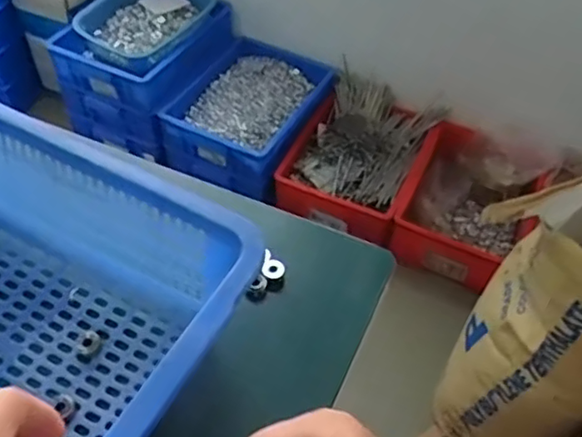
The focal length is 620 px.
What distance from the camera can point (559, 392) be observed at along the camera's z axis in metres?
0.968

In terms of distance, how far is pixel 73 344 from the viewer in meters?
0.517

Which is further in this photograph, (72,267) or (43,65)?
(43,65)

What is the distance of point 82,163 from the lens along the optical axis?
19.56 inches

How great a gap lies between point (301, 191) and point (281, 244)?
951 millimetres

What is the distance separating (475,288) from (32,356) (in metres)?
1.147

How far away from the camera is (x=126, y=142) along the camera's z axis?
1.739m

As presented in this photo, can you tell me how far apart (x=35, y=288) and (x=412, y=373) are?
0.848 metres

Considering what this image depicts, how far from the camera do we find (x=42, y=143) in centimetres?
51.1

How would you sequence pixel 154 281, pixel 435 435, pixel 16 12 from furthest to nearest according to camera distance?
1. pixel 16 12
2. pixel 435 435
3. pixel 154 281

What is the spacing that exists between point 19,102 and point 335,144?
3.358ft

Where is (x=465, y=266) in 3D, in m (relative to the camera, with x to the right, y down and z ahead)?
(0.405, 0.111, 1.430)

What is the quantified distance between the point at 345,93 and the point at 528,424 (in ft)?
3.416

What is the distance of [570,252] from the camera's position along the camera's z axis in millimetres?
834

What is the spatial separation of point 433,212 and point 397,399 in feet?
1.762

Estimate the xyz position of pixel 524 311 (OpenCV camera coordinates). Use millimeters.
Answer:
(388, 154, 1021)

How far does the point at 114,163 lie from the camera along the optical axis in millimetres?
490

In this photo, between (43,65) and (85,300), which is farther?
(43,65)

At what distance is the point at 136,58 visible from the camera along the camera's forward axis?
5.306ft

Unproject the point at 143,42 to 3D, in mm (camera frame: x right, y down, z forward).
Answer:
(-401, -480, 1709)

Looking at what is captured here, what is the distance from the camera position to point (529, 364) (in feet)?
3.273

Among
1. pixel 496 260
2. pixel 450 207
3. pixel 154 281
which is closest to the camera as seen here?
pixel 154 281

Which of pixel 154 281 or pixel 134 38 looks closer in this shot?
pixel 154 281
